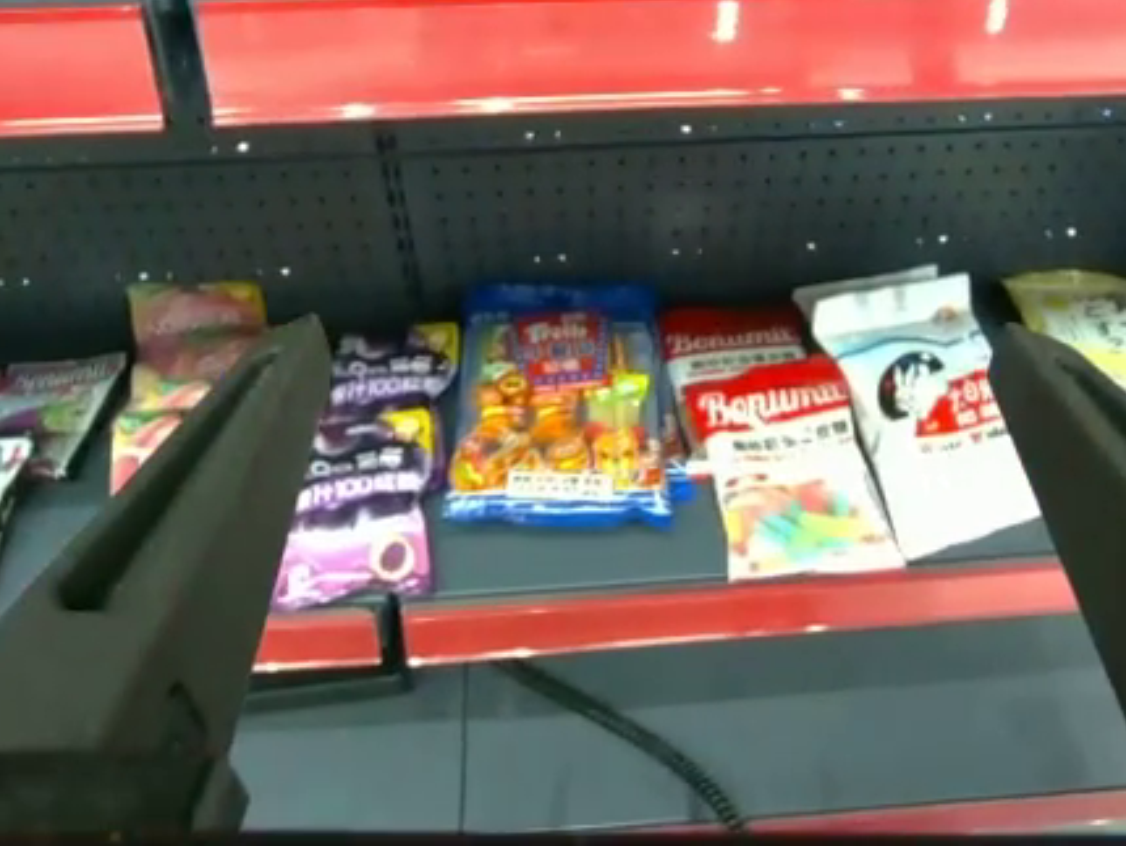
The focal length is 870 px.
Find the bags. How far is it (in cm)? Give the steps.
Location: (548, 402)
Edge pixels: (456, 404), (661, 404)
Size in the image = 661 - 456 = 205 px
Physical size ≈ 15.6 cm
Depth = focal length · physical size / size in the image = 870 · 15.6 / 205 = 66.2 cm
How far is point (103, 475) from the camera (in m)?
0.663
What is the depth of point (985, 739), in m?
0.925
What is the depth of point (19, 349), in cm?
76.0
